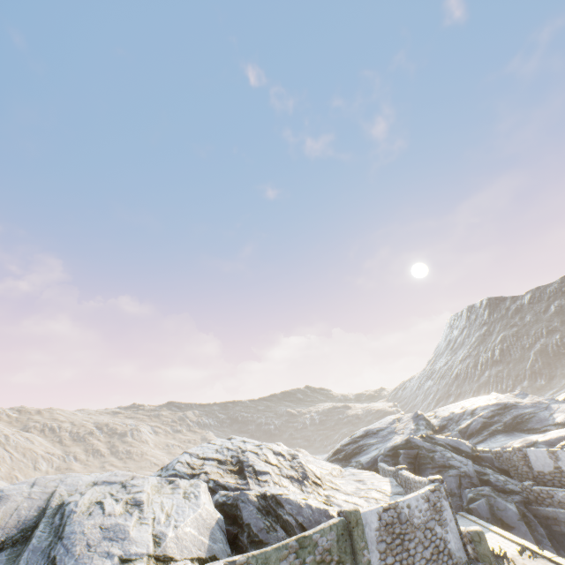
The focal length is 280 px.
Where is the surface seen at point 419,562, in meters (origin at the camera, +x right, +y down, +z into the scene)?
(5.40, 11.02, 11.11)

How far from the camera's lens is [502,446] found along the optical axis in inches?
955

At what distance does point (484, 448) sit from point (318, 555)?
23.8m

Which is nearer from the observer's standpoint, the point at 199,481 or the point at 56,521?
the point at 56,521

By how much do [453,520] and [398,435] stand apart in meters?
16.2

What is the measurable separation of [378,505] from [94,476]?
12.9m

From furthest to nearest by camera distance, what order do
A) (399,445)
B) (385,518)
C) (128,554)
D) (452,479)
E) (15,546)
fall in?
(399,445)
(452,479)
(385,518)
(15,546)
(128,554)

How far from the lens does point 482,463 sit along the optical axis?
70.4 feet

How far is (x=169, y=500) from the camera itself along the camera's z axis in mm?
11336

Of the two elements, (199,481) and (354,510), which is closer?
(354,510)

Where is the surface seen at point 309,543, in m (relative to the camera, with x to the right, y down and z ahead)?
(0.90, 8.77, 9.49)

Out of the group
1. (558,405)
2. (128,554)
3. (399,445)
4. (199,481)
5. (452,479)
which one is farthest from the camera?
(558,405)

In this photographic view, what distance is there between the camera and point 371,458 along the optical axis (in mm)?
26016

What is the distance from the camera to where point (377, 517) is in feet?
36.5

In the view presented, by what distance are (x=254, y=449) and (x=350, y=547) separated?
12209 millimetres

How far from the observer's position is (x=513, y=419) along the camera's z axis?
28625 millimetres

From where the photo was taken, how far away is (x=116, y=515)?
32.0ft

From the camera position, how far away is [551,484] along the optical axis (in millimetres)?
18172

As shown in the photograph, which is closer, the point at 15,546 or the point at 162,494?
the point at 15,546

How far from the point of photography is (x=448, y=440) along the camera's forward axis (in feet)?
76.5

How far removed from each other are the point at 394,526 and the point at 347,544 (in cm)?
254

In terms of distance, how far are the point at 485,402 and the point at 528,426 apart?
18.7ft

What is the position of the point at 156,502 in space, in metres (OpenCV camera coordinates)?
(-4.89, 8.56, 10.98)
